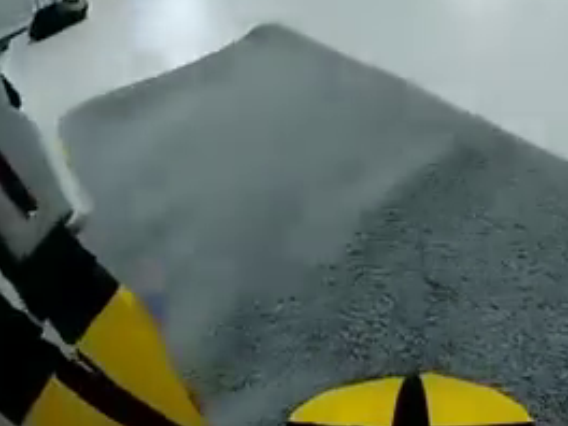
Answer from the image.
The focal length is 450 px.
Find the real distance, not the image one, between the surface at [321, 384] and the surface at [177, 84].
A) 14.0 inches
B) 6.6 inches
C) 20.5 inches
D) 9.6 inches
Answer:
D
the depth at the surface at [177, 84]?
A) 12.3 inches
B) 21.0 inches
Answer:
A
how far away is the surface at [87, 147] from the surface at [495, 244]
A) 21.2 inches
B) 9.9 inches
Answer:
B
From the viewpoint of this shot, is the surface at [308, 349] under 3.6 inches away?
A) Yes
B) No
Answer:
B
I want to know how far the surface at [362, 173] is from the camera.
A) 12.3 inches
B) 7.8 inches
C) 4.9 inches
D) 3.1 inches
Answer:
B
